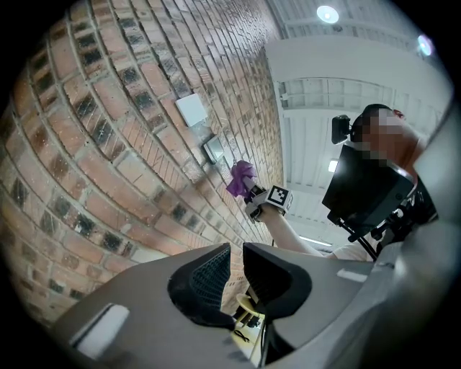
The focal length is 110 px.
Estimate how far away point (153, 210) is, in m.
0.263
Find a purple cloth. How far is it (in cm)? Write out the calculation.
Location: (242, 169)
Opposite edges: (233, 195), (248, 163)
Apparent span = √((248 − 233)² + (195 − 163)²) = 35 px
Real span ≈ 14.2 cm
Depth = focal length × real span ÷ apparent span = 110 × 14.2 ÷ 35 = 44.6 cm
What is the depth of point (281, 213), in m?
0.336
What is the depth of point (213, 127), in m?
0.389
